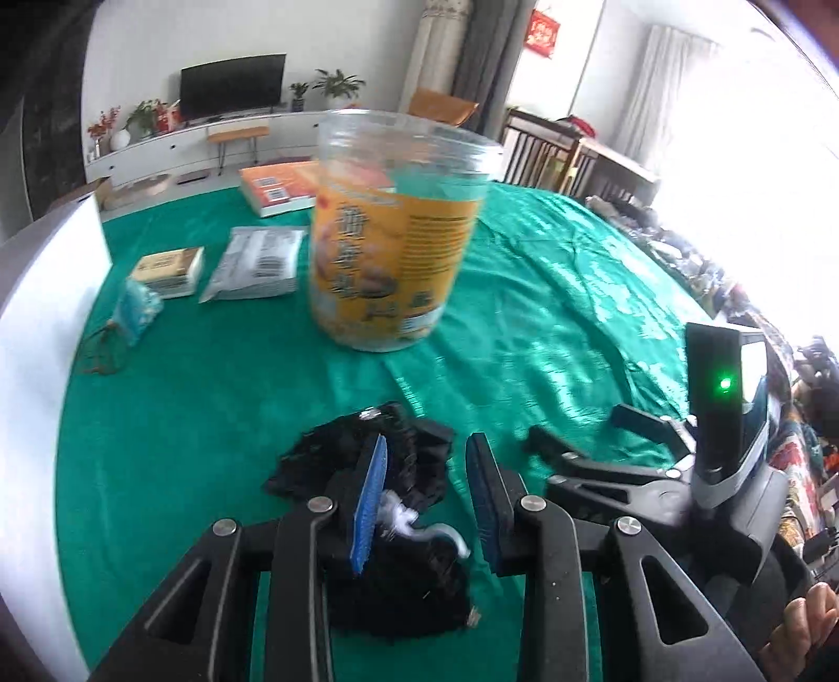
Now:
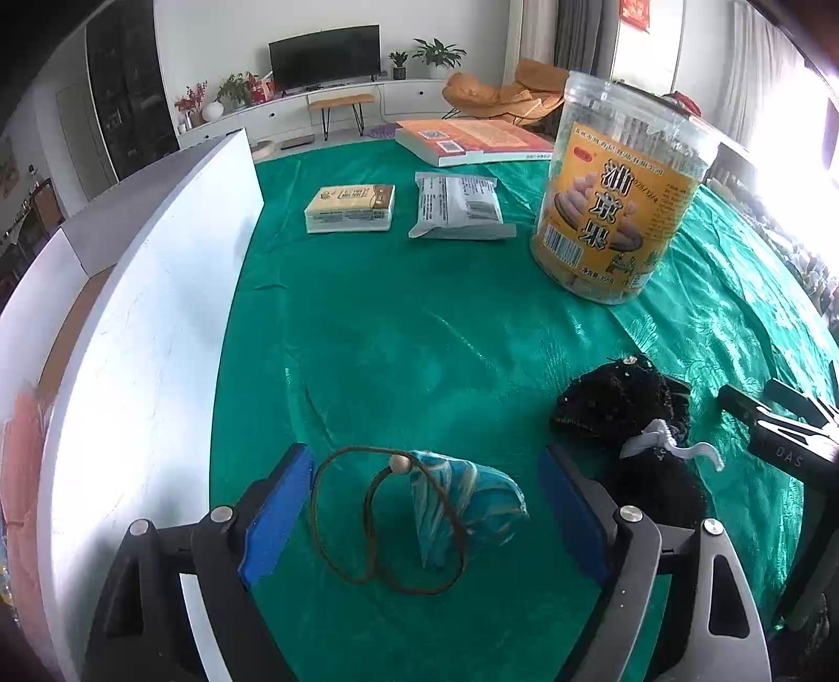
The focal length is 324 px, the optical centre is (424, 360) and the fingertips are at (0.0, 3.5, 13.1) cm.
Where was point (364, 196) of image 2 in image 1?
[171, 264]
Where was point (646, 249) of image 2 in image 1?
[408, 291]
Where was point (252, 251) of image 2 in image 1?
[91, 320]
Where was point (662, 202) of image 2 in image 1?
[409, 237]
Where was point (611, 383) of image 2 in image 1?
[338, 443]
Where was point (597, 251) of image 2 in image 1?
[350, 301]
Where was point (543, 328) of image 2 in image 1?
[300, 387]
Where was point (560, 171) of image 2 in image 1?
[314, 221]
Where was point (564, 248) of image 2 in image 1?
[324, 301]
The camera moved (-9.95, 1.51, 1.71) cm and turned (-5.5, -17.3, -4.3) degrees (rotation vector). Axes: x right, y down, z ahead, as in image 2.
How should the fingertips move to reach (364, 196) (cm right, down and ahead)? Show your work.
In image 1: (171, 264)
Lens distortion: too large to triangulate
Estimated depth ≈ 25.9 cm
Right of the camera ≈ -5.4 cm
Down from the camera ≈ -14.6 cm
Offset = (right, down, depth) - fingertips = (-5.4, -14.6, 25.9) - (0.0, 3.5, 13.1) = (-5.4, -18.1, 12.8) cm
Between the fingers? no
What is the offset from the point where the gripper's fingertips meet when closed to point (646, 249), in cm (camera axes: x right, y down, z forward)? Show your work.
In image 1: (408, 291)
Lens distortion: too large to triangulate
Estimated depth ≈ 18.3 cm
Right of the camera ≈ 16.1 cm
Down from the camera ≈ -8.0 cm
Offset = (right, down, depth) - fingertips = (16.1, -8.0, 18.3) - (0.0, 3.5, 13.1) = (16.1, -11.5, 5.2) cm
Between the fingers? no
